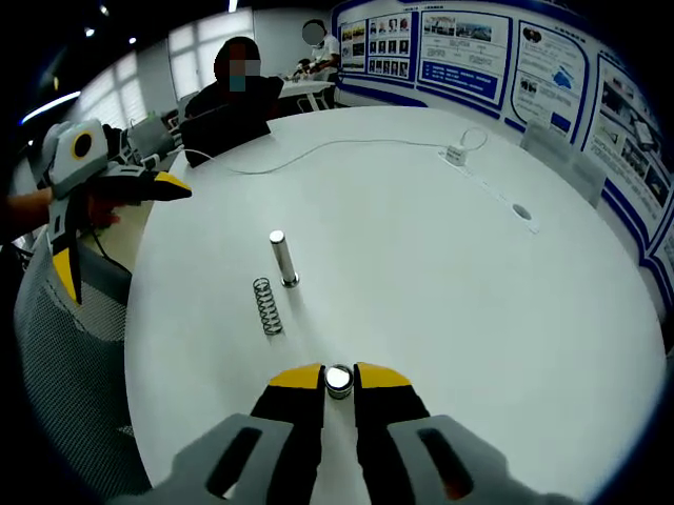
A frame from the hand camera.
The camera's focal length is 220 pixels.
Of point [452, 411] and the shiny pin @ [337, 382], which sits deeper in the scene? -> Comparing point [452, 411] with the shiny pin @ [337, 382], the object at greater depth is point [452, 411].
What distance separates point [429, 167] from the camera? A rough figure will do. -> Looking through the camera, point [429, 167] is about 35cm away.
Which object has the greater depth, point [402, 105] or point [421, 156]? -> Between point [402, 105] and point [421, 156], the one lying at greater depth is point [402, 105].
Along the optical axis, what's the offset from point [450, 360] to point [282, 297]? A rough figure will do. -> The difference in camera distance, point [282, 297] minus point [450, 360], is 4cm.
